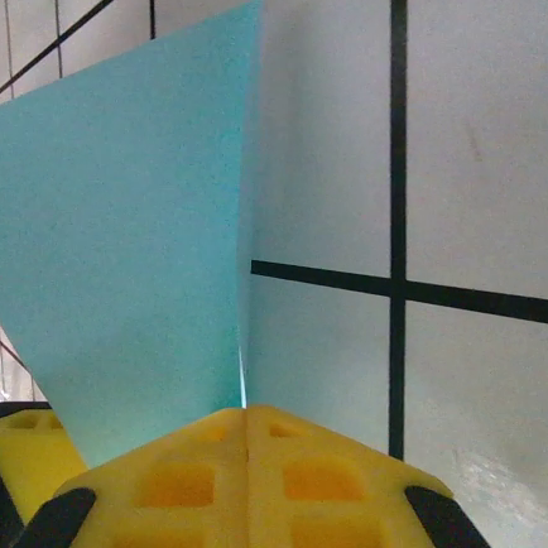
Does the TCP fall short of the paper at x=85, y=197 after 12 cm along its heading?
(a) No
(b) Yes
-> a
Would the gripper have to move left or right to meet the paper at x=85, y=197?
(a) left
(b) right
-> a
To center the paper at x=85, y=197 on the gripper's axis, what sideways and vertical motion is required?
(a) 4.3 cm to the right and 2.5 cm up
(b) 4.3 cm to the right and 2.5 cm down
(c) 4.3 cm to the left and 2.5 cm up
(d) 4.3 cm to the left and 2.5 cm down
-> c
